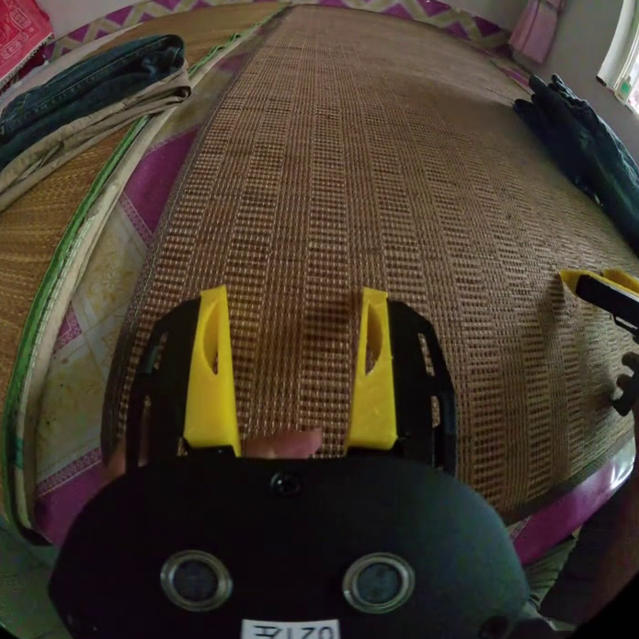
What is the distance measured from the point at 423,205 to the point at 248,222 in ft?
0.65

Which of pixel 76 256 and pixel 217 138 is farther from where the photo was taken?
pixel 217 138

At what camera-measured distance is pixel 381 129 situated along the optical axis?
12.43 inches

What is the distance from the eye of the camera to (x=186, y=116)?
0.31 metres

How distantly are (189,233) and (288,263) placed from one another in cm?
10.5

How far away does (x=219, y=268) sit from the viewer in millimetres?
218

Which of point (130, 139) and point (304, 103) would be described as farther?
point (304, 103)

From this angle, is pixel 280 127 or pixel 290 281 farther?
pixel 280 127

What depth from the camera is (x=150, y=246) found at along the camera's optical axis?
0.22 metres

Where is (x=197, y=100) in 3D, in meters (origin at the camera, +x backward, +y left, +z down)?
(-0.326, 0.217, -0.389)

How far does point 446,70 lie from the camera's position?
0.50 metres

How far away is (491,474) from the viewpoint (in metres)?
0.18

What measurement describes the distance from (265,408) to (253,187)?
0.729ft

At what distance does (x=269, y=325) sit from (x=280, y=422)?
7.5 centimetres

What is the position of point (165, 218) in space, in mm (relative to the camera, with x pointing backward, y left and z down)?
(-228, 161, -103)

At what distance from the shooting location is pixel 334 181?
268mm

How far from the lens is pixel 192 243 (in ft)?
0.73

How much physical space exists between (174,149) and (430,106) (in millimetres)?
475

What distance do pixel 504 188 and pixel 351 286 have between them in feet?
1.02

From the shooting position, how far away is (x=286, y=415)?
186 millimetres

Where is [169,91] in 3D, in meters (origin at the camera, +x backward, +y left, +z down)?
(-0.265, 0.236, -0.358)
